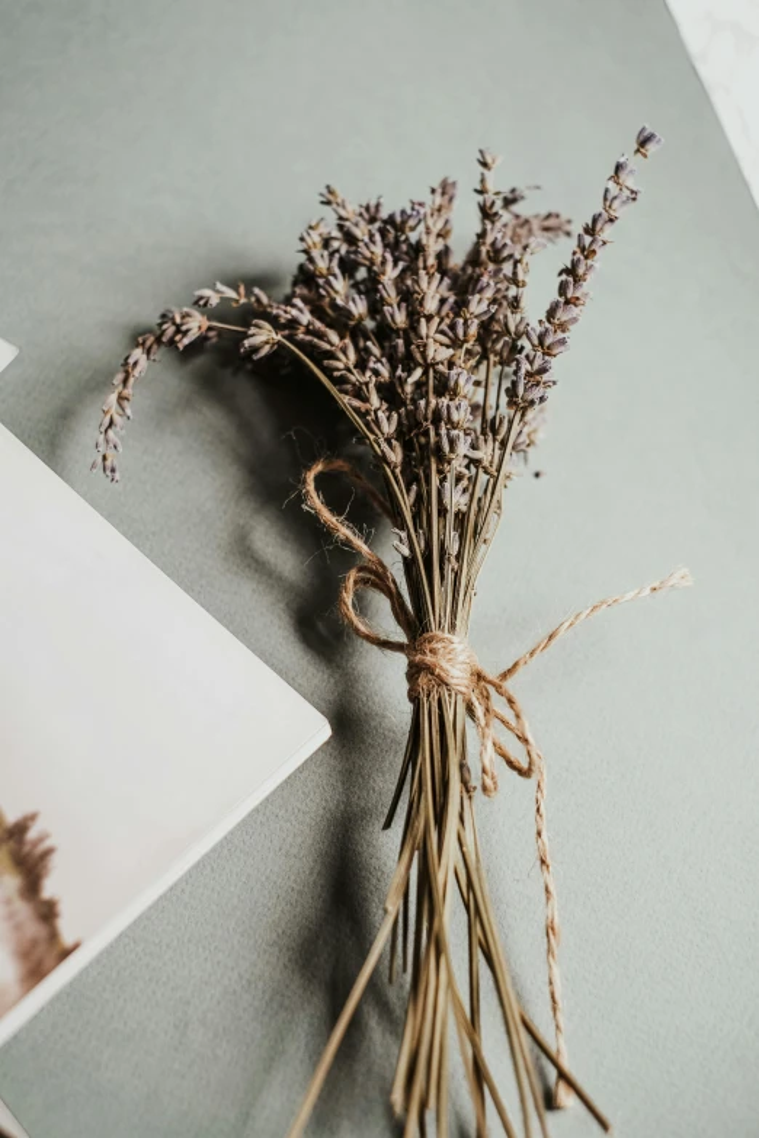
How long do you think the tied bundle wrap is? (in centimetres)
16.0
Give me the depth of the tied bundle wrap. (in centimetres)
28.5
